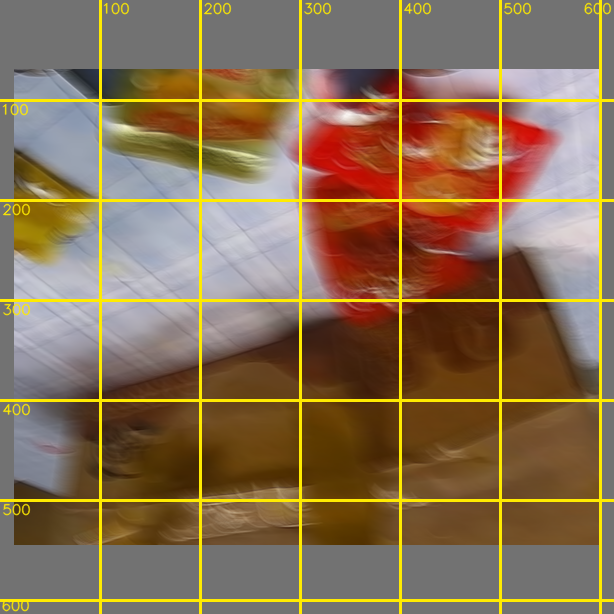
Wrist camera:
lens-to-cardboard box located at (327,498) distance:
21 centimeters
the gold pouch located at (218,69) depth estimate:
14 centimeters
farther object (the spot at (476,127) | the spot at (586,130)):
The spot at (586,130)
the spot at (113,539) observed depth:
22 centimeters
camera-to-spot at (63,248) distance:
21 centimeters
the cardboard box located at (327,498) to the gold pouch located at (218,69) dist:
18 centimeters
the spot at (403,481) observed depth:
21 centimeters
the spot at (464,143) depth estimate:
17 centimeters
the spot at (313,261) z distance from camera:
23 centimeters
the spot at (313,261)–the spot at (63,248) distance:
12 centimeters
